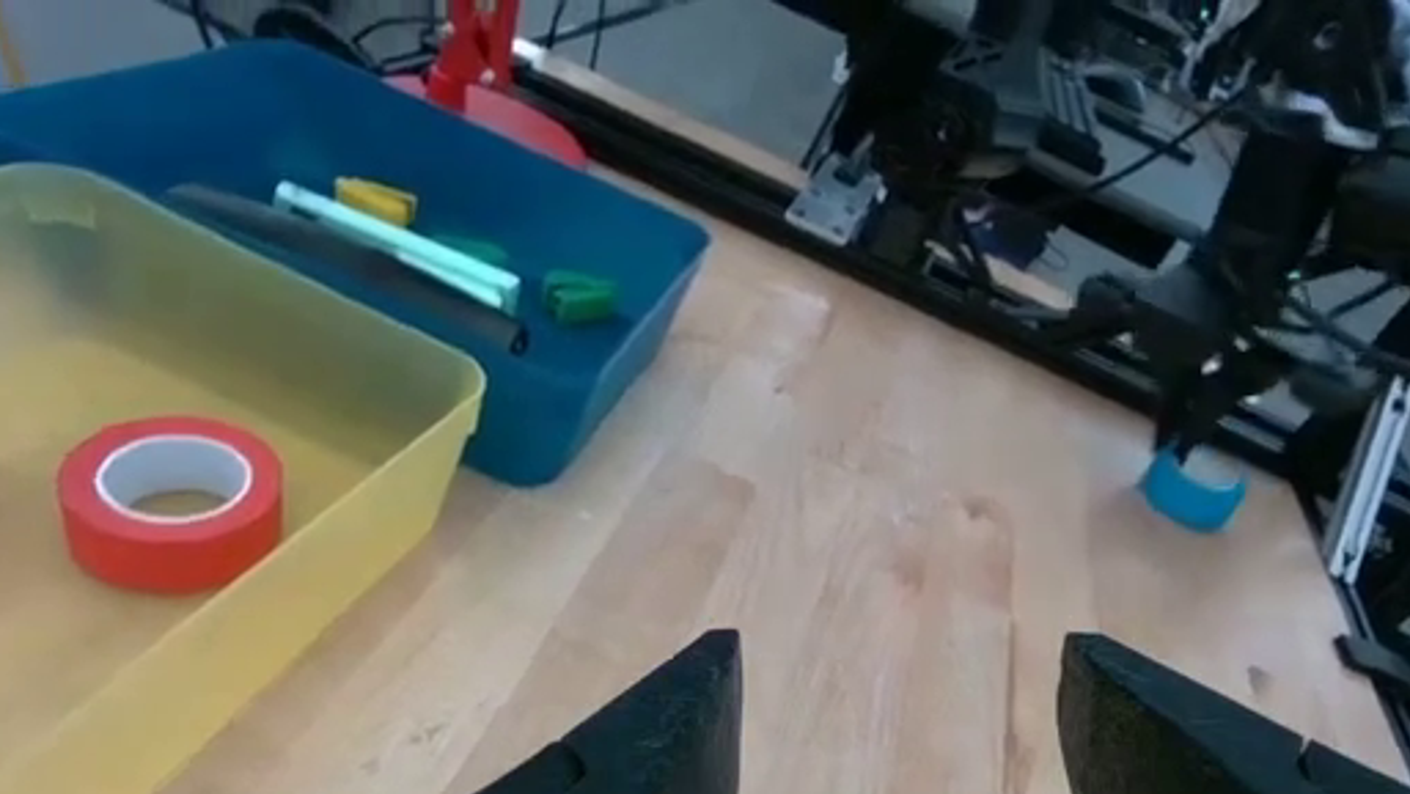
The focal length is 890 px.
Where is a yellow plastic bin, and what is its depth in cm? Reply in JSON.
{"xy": [105, 317], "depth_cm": 35.2}
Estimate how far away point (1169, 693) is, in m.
0.084
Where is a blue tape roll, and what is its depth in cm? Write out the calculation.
Location: (1194, 504)
Endpoints: (1144, 477), (1235, 510)
Span in pixels = sqrt((1235 - 1144)^2 + (510 - 477)^2) = 97 px
Physical span: about 6.0 cm
Distance from the camera = focal length * physical span / span in pixels = 890 * 6.0 / 97 = 55.1 cm
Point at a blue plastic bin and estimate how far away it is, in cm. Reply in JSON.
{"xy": [235, 119], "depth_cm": 45.1}
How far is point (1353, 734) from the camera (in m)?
0.470
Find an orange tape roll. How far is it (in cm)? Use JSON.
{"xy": [166, 553], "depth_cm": 27.4}
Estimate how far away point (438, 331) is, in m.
0.340
